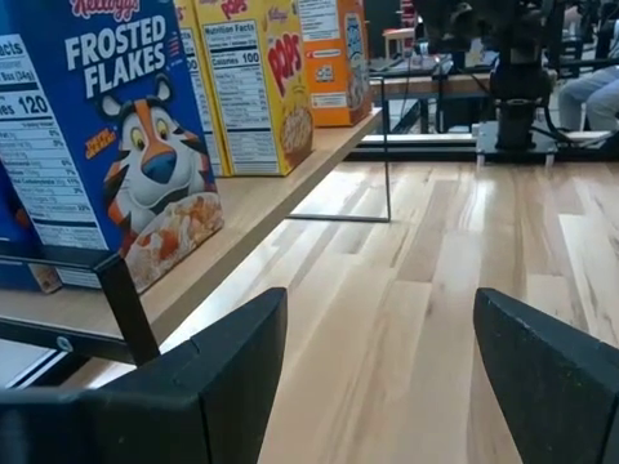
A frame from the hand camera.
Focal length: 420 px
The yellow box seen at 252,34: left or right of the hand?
left

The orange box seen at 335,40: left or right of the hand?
left

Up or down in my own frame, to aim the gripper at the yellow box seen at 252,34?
up

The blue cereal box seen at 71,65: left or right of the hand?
left

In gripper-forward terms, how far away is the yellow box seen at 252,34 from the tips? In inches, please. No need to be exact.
~7 inches

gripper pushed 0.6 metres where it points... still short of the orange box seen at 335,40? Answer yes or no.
no

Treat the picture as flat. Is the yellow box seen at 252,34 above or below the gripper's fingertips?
above

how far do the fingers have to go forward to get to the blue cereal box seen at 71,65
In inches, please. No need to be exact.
~2 inches

